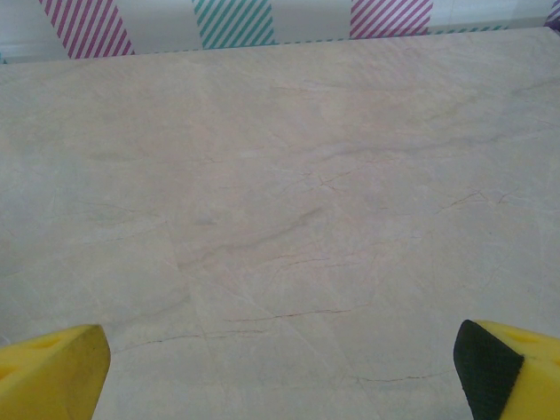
Estimate how far pixel (125,380) lies from pixel (374,230) in the physical scene.
0.155 m

What's the camera's distance to pixel (532,9)?
0.378 m

Estimate the distance between the camera and pixel (382,244).
0.204 m

Between pixel (125,380) and pixel (282,196), what's closest to the camera?
pixel (125,380)

I want to know how far pixel (256,180) is from the camera.
0.248 m

